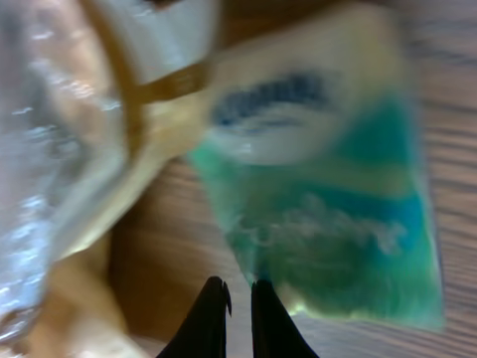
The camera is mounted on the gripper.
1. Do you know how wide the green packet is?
0.069m.
